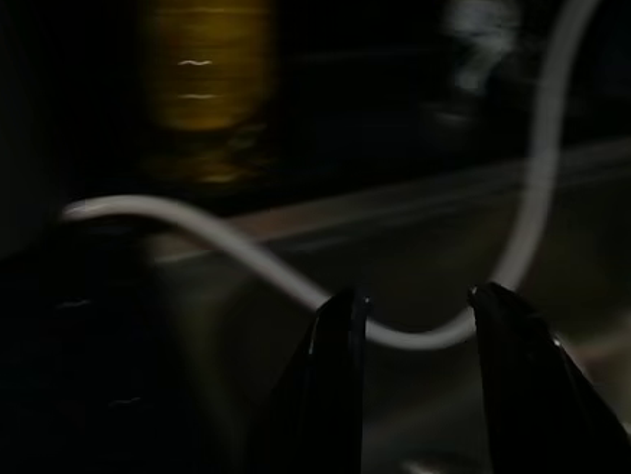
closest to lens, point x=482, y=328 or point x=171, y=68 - Point x=482, y=328.
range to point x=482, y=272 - 43.6 cm.
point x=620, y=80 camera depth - 48.9 cm.
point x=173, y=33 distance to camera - 32.7 cm.
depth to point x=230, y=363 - 30.0 cm.
